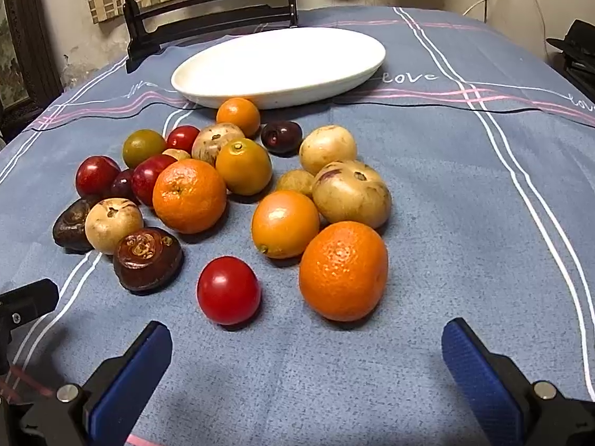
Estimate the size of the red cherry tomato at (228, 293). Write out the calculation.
Actual size ~ 3.3 cm
Edge pixels: (211, 261), (244, 323)
Size in pixels = sqrt((244 - 211)**2 + (323 - 261)**2) = 70 px
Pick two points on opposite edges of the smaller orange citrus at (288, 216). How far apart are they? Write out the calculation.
Actual size ~ 3.8 cm
Edge pixels: (260, 252), (306, 195)
Size in pixels = sqrt((306 - 260)**2 + (252 - 195)**2) = 73 px
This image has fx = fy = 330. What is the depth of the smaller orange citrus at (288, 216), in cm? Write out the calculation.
Depth = focal length * actual size / size in pixels = 330 * 3.8 / 73 = 17.2 cm
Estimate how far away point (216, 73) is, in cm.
38.5
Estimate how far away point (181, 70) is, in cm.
35.5
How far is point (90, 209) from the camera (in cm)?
19.7
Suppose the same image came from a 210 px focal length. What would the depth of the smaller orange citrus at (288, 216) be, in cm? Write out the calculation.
Depth = focal length * actual size / size in pixels = 210 * 3.8 / 73 = 10.9 cm
